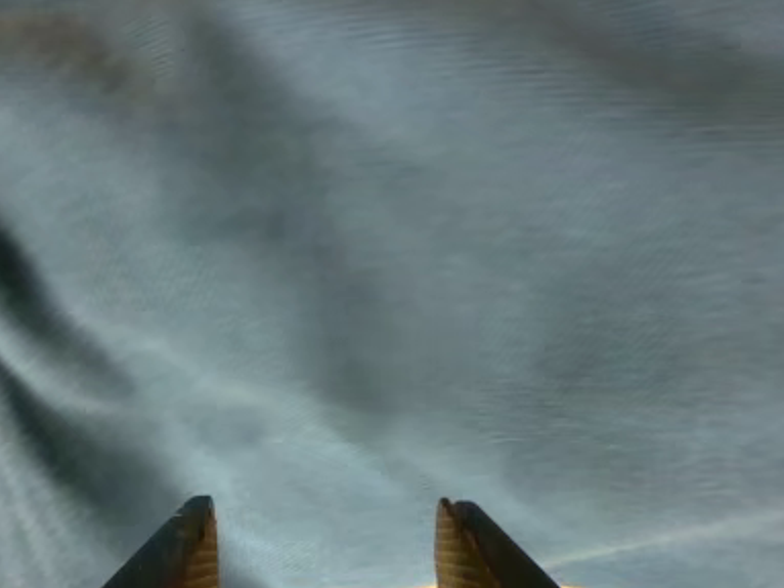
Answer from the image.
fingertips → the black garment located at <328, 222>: 0.07 metres
